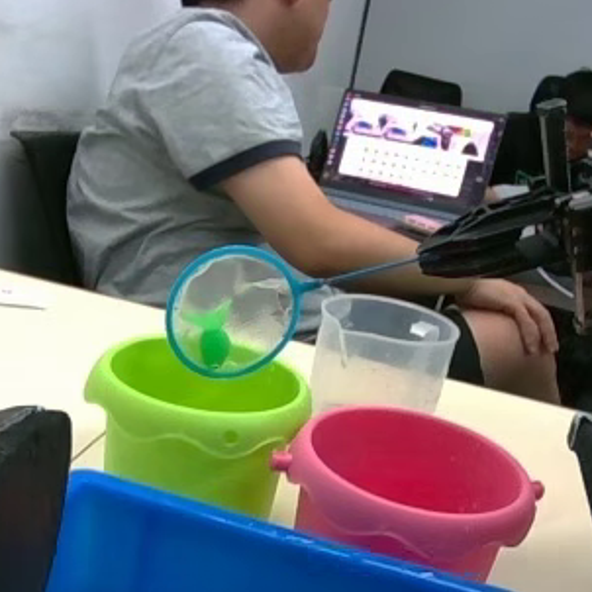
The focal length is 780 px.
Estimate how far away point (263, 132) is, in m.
0.928
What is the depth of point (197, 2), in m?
1.064
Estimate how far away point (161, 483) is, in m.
0.370
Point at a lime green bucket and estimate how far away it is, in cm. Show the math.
Pixel: (193, 436)
Opposite edges: (87, 386), (283, 444)
Span in pixels = √((283 - 87)² + (444 - 386)²) = 204 px
Actual span ≈ 9.9 cm
Depth = focal length · actual span / span in pixels = 780 · 9.9 / 204 = 37.9 cm
